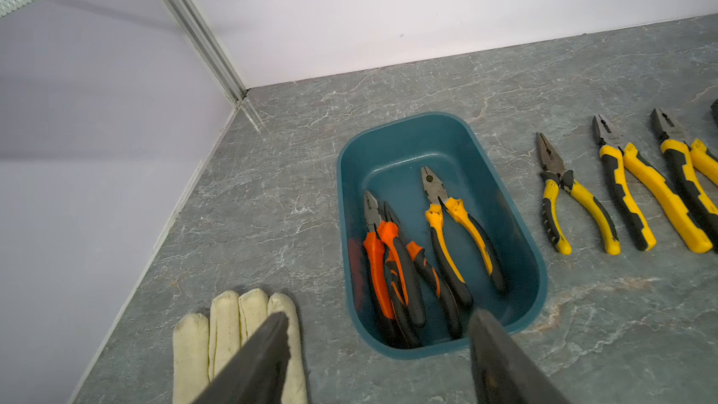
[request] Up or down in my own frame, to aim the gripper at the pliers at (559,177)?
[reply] Down
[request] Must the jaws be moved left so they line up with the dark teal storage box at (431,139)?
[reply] No
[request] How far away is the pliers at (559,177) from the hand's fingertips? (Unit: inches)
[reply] 12.7 in
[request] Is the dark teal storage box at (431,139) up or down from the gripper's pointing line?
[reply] Down
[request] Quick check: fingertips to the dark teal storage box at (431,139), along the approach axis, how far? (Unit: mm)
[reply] 295 mm
